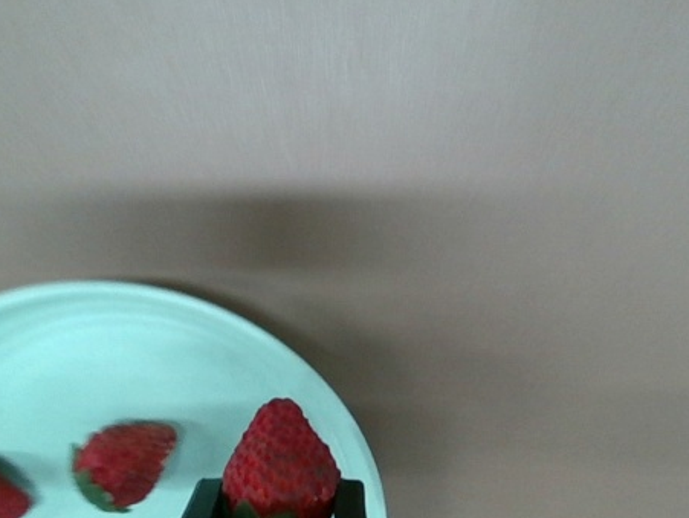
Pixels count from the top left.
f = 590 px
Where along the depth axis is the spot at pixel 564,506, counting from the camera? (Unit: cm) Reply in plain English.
In camera coordinates, the spot at pixel 564,506 has a depth of 24.4 centimetres.
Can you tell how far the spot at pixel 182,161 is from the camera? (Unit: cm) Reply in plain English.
The camera depth at the spot at pixel 182,161 is 20.4 centimetres.
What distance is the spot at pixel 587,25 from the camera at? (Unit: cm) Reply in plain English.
In camera coordinates, the spot at pixel 587,25 has a depth of 20.5 centimetres.
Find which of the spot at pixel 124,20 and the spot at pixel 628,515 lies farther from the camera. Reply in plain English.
Between the spot at pixel 124,20 and the spot at pixel 628,515, the greater distance from the camera belongs to the spot at pixel 628,515.
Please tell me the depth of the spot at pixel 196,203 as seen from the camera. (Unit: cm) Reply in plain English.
The distance from the camera to the spot at pixel 196,203 is 20.8 centimetres.
